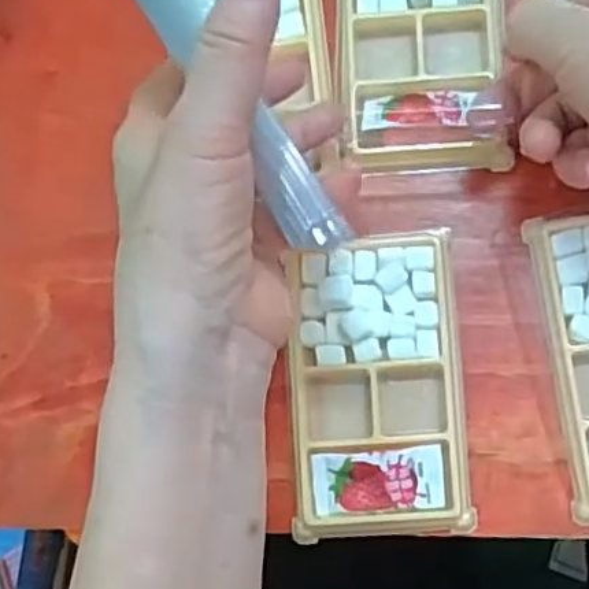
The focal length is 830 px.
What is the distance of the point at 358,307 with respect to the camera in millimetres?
372

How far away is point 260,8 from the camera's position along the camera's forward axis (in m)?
0.270

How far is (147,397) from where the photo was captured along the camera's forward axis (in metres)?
0.265

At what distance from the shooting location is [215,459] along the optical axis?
277 mm

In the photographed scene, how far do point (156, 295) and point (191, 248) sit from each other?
1.8 centimetres

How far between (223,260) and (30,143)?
201mm

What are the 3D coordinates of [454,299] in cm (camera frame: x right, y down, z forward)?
(7.4, 0.3, 37.7)

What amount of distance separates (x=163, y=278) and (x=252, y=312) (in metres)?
0.035

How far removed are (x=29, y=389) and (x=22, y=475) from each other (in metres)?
0.041

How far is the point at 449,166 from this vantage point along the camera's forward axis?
39.3 centimetres

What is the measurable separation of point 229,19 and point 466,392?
18.8 centimetres

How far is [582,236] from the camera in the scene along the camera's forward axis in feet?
1.203

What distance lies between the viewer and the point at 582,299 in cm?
36.0

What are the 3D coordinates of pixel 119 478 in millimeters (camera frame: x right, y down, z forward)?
(-55, 60, 266)

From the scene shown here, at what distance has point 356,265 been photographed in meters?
0.378

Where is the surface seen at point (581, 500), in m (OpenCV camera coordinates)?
(0.125, 0.090, 0.342)

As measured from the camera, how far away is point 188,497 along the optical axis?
0.270m
